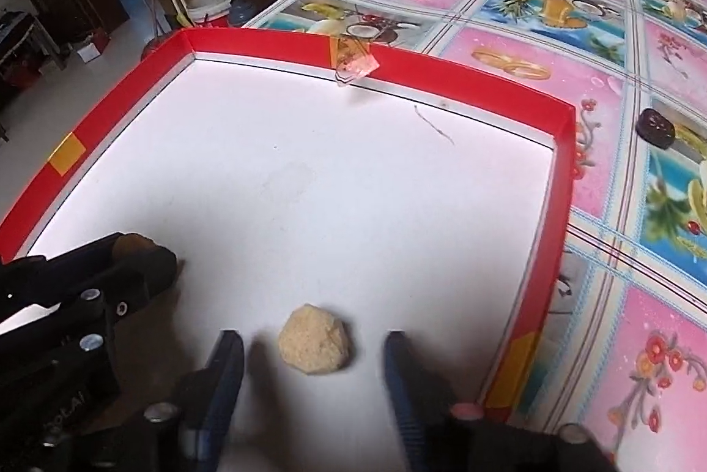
The pale beige lumpy fruit width?
About 2.5 centimetres.

Range to the pale beige lumpy fruit?
Somewhere near 11.7 centimetres.

